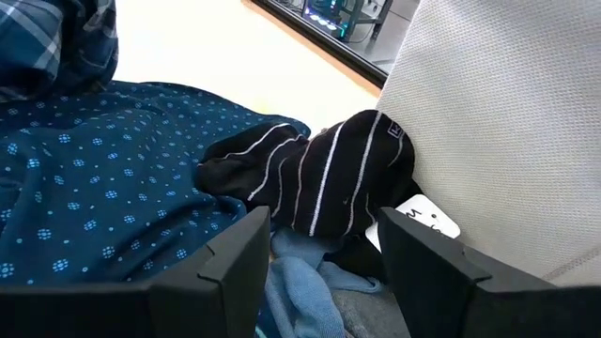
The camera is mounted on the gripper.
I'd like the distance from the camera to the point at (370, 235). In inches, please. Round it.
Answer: 7 inches
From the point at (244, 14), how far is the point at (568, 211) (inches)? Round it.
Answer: 22 inches
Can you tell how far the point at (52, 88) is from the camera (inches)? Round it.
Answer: 9 inches
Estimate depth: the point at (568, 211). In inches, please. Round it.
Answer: 6 inches
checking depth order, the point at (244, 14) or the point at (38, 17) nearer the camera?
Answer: the point at (38, 17)
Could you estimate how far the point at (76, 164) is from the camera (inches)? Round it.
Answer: 6 inches
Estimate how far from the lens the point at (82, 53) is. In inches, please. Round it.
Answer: 9 inches
